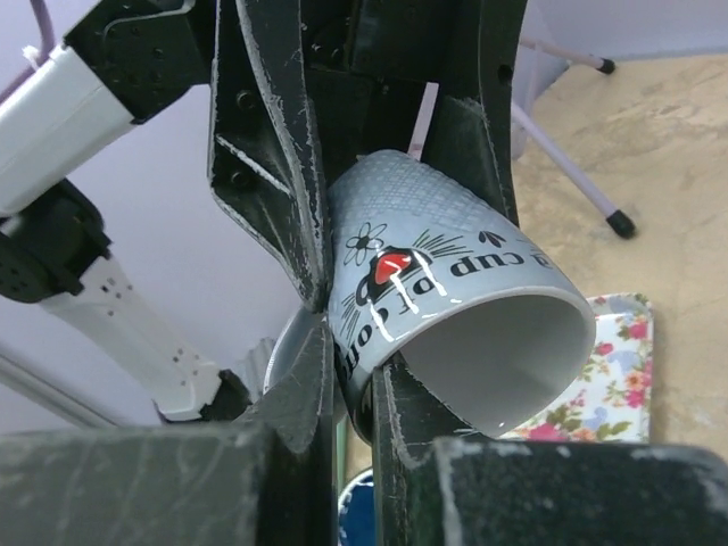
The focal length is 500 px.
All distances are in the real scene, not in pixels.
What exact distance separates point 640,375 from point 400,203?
1.114 ft

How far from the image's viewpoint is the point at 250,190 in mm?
188

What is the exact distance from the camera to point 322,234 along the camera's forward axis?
0.143 m

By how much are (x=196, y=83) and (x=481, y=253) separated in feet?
0.694

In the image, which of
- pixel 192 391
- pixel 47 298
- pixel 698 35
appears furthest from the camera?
pixel 698 35

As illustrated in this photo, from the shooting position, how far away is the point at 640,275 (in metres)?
0.454

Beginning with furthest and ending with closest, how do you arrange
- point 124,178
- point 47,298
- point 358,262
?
point 124,178 → point 47,298 → point 358,262

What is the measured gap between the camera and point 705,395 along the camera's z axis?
0.347 meters

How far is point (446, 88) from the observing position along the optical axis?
0.195 metres

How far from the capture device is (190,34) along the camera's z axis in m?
0.242

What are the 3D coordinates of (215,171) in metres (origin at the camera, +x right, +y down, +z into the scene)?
(-0.056, -0.038, 0.185)

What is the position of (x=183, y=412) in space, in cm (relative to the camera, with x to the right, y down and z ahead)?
(-19.7, 15.2, 53.4)

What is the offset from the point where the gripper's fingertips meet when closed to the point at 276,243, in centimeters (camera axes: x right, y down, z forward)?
(-2.7, -3.8, 2.0)

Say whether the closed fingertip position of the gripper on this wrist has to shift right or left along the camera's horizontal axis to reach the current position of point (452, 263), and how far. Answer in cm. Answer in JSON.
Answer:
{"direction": "right", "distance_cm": 2.2}

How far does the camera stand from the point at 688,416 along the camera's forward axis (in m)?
0.345

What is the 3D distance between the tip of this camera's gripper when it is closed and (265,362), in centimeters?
71.4

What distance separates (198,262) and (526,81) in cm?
64.5

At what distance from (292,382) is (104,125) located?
27.7 centimetres

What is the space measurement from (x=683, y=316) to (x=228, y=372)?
464mm

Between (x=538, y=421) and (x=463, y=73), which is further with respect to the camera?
(x=538, y=421)

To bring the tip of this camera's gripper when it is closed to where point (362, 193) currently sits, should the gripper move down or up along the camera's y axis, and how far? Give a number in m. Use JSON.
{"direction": "up", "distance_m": 0.052}

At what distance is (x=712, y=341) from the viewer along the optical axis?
36.9 cm

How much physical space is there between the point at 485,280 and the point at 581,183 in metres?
0.451

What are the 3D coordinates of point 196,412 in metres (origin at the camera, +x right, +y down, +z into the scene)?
(-0.183, 0.152, 0.535)

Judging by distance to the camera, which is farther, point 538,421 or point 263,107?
point 538,421

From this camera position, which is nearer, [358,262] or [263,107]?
[358,262]

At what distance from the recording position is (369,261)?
0.126 metres
